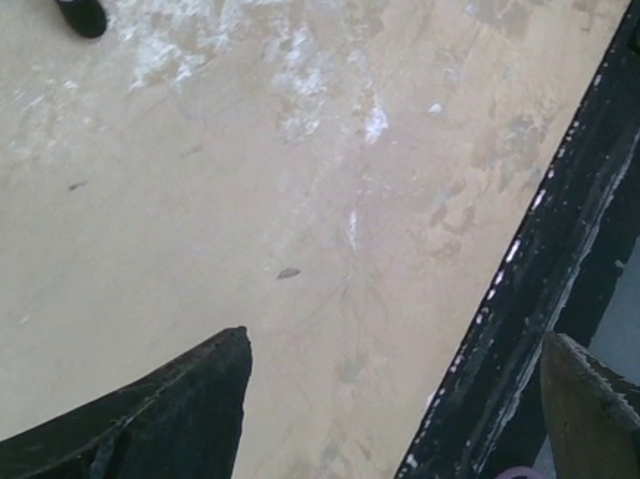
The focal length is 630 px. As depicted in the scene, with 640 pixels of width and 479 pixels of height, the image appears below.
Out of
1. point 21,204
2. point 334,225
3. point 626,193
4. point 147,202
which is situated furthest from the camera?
point 626,193

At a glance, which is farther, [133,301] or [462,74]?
[462,74]

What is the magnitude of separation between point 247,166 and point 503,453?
28.4 centimetres

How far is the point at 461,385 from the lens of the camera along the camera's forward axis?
0.448 meters

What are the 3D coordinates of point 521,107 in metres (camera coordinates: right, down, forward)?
(0.150, -0.098, 0.455)

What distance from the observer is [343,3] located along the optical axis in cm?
39.6

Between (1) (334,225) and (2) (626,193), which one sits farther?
(2) (626,193)

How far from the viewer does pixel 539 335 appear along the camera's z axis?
0.469 meters

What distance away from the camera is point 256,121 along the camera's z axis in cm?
38.1

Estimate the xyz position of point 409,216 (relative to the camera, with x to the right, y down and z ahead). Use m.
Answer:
(0.062, -0.015, 0.425)

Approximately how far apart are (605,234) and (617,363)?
0.113 meters

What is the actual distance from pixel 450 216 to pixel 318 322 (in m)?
0.119

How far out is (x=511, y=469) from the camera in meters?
0.462

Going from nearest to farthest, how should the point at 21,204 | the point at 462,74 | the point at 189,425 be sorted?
the point at 189,425
the point at 21,204
the point at 462,74

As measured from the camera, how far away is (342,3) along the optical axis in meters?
0.395

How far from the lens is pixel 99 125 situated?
35.1 centimetres

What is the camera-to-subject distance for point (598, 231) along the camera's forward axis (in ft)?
1.581

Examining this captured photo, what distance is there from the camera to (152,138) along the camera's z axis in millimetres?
361

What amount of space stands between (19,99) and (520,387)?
370mm

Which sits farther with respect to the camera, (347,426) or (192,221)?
(347,426)

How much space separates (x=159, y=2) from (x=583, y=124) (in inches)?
12.49

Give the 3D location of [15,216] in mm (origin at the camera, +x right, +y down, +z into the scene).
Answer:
(-147, -11, 340)

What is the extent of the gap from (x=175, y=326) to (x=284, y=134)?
128mm
